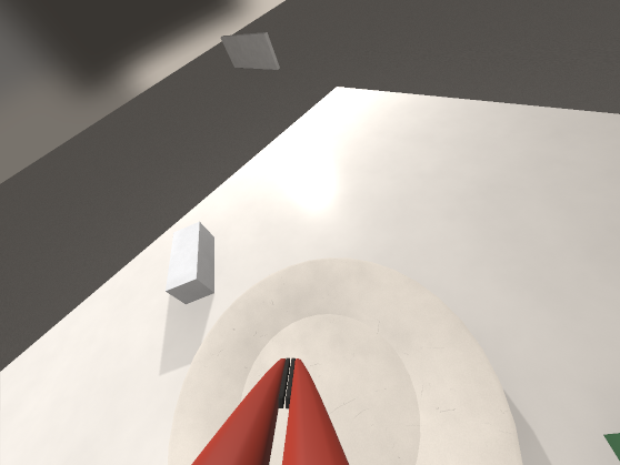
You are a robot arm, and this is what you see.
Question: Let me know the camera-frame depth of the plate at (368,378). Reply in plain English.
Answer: That's 22.6 centimetres.

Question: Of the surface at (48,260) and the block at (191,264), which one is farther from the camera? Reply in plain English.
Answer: The surface at (48,260), by depth.

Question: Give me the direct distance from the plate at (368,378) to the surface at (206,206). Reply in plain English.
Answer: I get 35.8 centimetres.

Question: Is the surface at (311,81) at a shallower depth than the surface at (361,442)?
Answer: no

